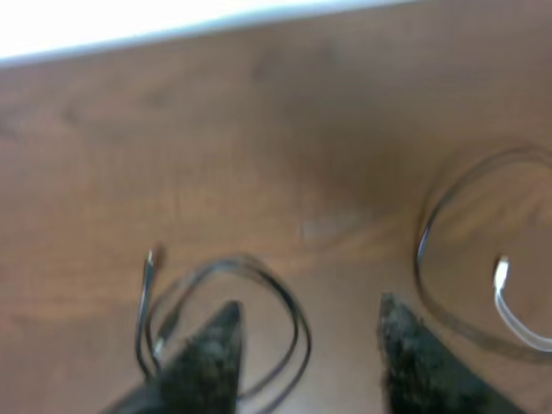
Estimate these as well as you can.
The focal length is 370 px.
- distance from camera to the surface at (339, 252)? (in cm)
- In this image, the depth of the surface at (339, 252) is roughly 41.0 centimetres.
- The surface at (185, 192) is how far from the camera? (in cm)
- The z-distance from the camera to the surface at (185, 192) is 45.5 centimetres.
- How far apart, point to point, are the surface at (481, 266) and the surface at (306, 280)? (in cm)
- Straight-line distance, the surface at (481, 266) to the surface at (306, 280): 19.1 centimetres.
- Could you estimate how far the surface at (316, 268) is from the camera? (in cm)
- The surface at (316, 268) lies at roughly 40.7 centimetres from the camera.
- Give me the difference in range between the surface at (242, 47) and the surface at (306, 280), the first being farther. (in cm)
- With the surface at (306, 280) set to zero depth, the surface at (242, 47) sits at 12.4 centimetres.
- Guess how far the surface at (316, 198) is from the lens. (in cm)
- Seen from the camera, the surface at (316, 198) lies at a depth of 43.6 centimetres.
